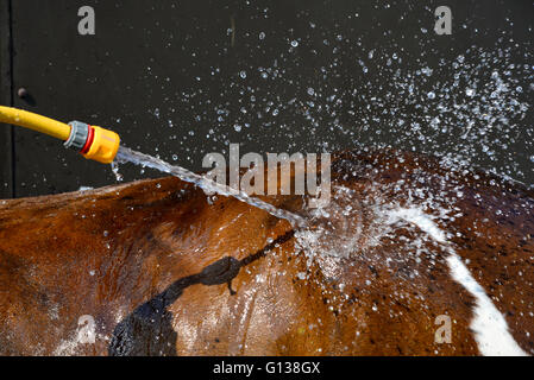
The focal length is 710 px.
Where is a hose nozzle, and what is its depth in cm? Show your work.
Pixel: (93, 141)
Edges: (70, 132), (117, 151)
Size in the image = sqrt((117 - 70)^2 + (151 - 132)^2) = 51 px
Real size ≈ 6.0 cm
Distance from the camera = focal length * real size / size in the image = 710 * 6.0 / 51 = 83.5 cm
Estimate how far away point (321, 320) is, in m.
0.92
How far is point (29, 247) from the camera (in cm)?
104.7
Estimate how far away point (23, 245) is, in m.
1.05
